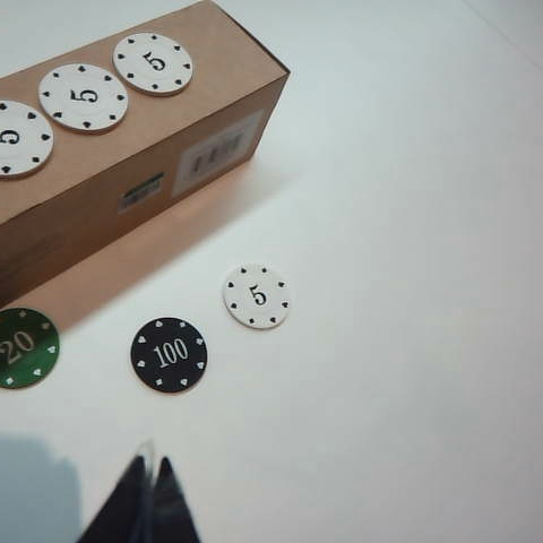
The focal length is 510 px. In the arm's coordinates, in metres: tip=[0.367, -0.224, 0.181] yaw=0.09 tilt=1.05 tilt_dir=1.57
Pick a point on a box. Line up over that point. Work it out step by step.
Box: at (43, 215)
Going straight down, the gripper lands at: (121, 534)
Gap right in the image ≈ -0.045 m
Gap up in the image ≈ 0.111 m
Image right, in the arm's axes = (cos(yaw), sin(yaw)) = (cos(0.09), sin(0.09)) = (0.996, 0.090)
Image up, in the arm's axes = (-sin(yaw), cos(yaw)) = (-0.090, 0.996)
Move = gap right × image right + gap up × image up = -0.045 × (0.996, 0.090) + 0.111 × (-0.090, 0.996) = (-0.055, 0.107) m
New position = tip + move = (0.367, -0.224) + (-0.055, 0.107) = (0.312, -0.117) m
Length of the move = √((-0.055)² + 0.107²) = 0.120 m
Already lined up (within 0.02 m)? 0.120 ≥ 0.02, so no
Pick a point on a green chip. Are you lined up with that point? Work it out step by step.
Green chip: at (17, 346)
Going straight down, the gripper lands at: (121, 534)
Gap right in the image ≈ -0.056 m
Gap up in the image ≈ 0.075 m
Image right, in the arm's axes = (cos(yaw), sin(yaw)) = (cos(0.09), sin(0.09)) = (0.996, 0.090)
Image up, in the arm's axes = (-sin(yaw), cos(yaw)) = (-0.090, 0.996)
Move = gap right × image right + gap up × image up = -0.056 × (0.996, 0.090) + 0.075 × (-0.090, 0.996) = (-0.063, 0.070) m
New position = tip + move = (0.367, -0.224) + (-0.063, 0.070) = (0.304, -0.154) m
Length of the move = √((-0.063)² + 0.070²) = 0.094 m
Lined up (within 0.02 m)? 0.094 ≥ 0.02, so no
